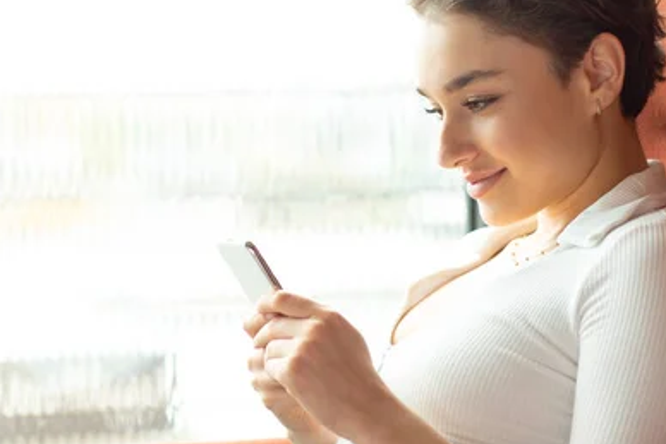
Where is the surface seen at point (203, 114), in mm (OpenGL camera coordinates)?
(-206, 172, -2018)

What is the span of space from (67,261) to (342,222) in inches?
17.5

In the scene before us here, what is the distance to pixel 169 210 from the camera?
2.02m

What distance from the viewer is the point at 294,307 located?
1208mm

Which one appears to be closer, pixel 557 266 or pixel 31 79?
pixel 557 266

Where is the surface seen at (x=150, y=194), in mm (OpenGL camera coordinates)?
(-289, 44, -2011)

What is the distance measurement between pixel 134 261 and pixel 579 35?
0.98 meters

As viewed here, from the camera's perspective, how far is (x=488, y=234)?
1530 millimetres

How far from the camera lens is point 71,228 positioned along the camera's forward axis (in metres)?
1.99

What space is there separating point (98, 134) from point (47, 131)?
0.26 feet

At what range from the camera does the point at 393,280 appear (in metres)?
2.13

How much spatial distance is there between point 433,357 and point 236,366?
0.85 meters

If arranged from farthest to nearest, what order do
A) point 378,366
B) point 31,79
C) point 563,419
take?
1. point 31,79
2. point 378,366
3. point 563,419

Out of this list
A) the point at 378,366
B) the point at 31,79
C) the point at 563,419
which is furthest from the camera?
the point at 31,79

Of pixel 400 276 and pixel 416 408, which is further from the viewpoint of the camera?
pixel 400 276

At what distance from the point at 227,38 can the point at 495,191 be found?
0.84 metres

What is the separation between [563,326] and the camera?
120cm

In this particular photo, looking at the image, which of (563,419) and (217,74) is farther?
(217,74)

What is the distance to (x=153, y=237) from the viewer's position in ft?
6.62

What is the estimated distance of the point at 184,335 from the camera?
6.74ft

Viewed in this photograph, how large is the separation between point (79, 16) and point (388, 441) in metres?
1.07

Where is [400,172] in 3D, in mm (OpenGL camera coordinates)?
(114, 83, -2115)

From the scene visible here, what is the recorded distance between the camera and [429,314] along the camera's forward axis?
146 centimetres
